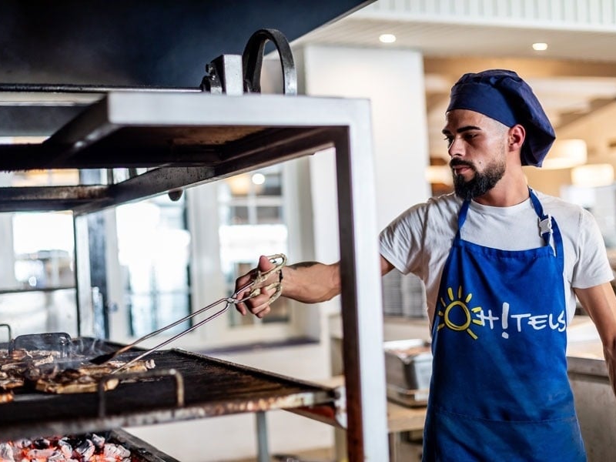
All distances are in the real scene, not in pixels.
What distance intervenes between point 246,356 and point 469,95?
3768mm

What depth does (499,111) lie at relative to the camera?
2019 millimetres

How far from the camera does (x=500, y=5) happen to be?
5087 millimetres

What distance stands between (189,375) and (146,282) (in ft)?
13.8

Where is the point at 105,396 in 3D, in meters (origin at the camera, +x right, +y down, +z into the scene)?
(-0.31, 0.26, 1.20)

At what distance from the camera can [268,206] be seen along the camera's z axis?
19.5 ft

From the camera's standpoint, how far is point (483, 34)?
5.32 m

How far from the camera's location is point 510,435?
6.27 ft

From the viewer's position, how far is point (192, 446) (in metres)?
5.29

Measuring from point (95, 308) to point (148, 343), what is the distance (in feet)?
8.43

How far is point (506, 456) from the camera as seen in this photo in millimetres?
1906

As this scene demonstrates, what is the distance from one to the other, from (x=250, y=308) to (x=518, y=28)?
424 cm

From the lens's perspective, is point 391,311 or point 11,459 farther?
point 391,311

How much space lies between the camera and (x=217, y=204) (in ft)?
18.7

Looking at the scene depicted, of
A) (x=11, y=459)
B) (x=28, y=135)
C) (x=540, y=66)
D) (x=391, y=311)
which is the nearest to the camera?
(x=11, y=459)

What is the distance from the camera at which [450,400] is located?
77.9 inches

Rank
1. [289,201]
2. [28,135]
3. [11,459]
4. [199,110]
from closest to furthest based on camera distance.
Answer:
[199,110]
[11,459]
[28,135]
[289,201]

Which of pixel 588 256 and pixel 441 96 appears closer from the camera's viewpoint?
pixel 588 256

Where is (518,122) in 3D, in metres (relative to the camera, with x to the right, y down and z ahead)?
(0.56, -0.29, 2.06)

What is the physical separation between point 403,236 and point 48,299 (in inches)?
49.4

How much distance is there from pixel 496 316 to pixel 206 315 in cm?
402

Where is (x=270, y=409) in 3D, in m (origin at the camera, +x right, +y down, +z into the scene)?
(-0.05, 0.26, 1.11)

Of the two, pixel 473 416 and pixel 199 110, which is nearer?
pixel 199 110
